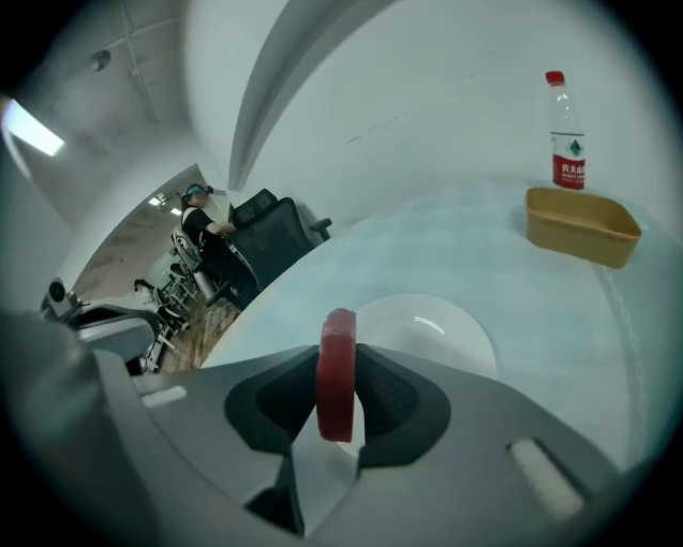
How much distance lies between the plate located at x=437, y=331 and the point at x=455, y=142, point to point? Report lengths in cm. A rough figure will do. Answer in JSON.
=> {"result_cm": 52}
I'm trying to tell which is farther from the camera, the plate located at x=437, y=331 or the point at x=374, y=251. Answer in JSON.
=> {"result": "point at x=374, y=251"}
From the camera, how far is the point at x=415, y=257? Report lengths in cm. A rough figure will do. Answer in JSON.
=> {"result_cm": 23}
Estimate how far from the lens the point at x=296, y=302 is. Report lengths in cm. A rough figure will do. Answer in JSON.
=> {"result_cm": 29}
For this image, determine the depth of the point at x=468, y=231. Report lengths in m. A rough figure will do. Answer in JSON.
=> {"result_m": 0.22}
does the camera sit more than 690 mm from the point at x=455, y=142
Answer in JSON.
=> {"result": false}
